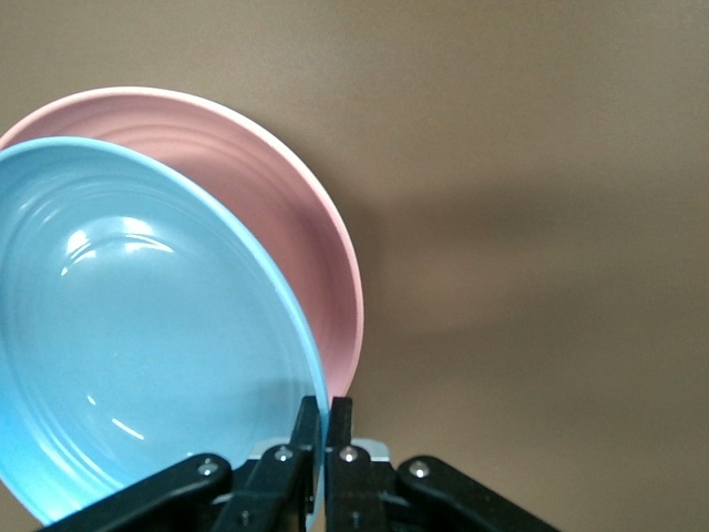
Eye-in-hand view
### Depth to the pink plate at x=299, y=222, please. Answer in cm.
About 21.0 cm

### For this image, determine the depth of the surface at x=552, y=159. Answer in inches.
About 8.1 in

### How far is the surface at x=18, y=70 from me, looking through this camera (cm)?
About 21.3 cm

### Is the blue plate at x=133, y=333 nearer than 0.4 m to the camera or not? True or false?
True

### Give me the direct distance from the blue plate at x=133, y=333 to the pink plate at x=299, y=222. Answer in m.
About 0.088 m

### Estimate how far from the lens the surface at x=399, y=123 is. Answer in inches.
About 8.2 in

